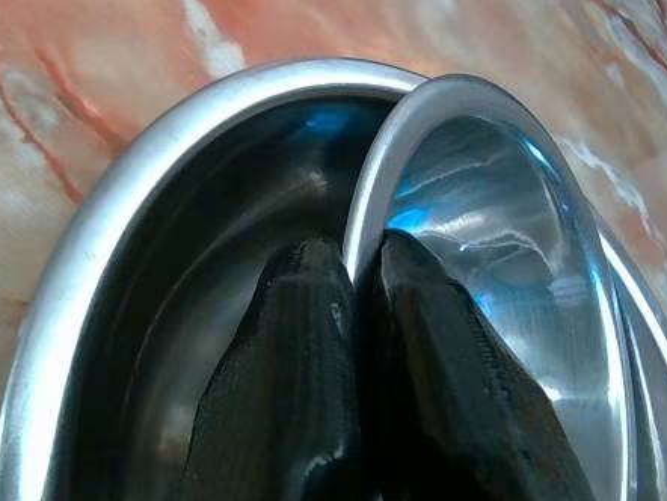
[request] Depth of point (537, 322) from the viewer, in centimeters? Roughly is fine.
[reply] Roughly 17 cm.
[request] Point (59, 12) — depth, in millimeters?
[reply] The camera is 147 mm from point (59, 12).
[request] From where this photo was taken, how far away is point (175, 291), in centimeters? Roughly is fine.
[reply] It's 13 cm away.
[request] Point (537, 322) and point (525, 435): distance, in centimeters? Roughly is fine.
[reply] ~11 cm
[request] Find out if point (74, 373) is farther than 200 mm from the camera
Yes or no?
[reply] No
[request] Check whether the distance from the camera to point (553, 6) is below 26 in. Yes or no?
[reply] Yes
